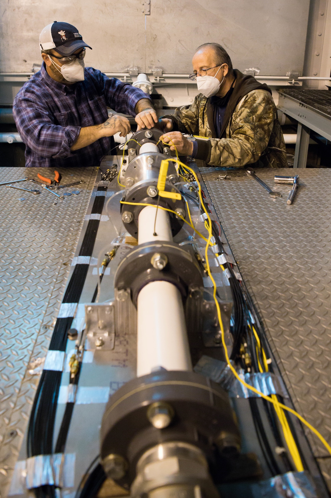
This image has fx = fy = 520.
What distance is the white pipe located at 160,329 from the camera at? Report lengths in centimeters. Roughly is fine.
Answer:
approx. 119 centimeters
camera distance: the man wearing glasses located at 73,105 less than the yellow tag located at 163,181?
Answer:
no
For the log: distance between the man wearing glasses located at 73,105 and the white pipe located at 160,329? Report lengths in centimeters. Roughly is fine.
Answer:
approx. 188 centimeters
